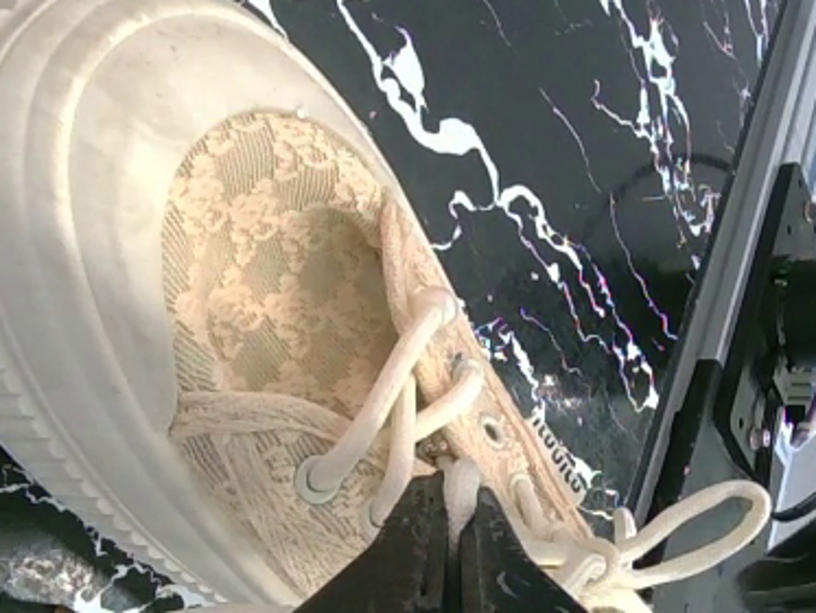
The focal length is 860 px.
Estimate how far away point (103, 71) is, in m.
0.13
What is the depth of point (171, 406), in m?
0.14
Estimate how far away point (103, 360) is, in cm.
13.0
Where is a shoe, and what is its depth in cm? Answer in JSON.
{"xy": [169, 274], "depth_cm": 13.9}
